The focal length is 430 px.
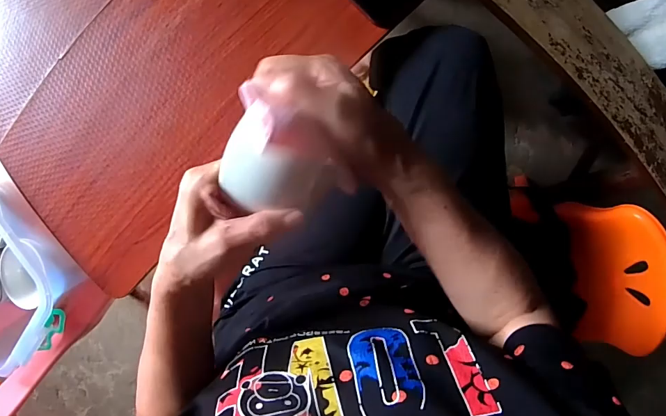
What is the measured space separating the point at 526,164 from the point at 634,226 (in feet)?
1.699

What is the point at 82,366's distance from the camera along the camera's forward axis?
3.577ft

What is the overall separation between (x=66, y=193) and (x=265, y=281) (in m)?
0.294

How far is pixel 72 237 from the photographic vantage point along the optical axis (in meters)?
0.496

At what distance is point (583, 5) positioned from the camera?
0.503m

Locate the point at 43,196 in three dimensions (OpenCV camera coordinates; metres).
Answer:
(-0.398, -0.009, 0.493)

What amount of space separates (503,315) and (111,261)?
1.511 feet

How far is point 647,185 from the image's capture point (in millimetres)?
571

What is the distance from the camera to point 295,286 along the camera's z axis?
484 millimetres

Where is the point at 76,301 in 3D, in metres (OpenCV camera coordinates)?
(-0.399, 0.154, 0.573)

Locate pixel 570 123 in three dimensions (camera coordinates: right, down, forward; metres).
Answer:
(0.660, -0.223, 1.041)

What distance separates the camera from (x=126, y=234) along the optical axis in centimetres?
49.5

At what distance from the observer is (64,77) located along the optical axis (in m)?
0.474

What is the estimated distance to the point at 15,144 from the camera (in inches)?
19.03

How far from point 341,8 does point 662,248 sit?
2.040ft

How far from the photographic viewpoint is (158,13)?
0.466 metres
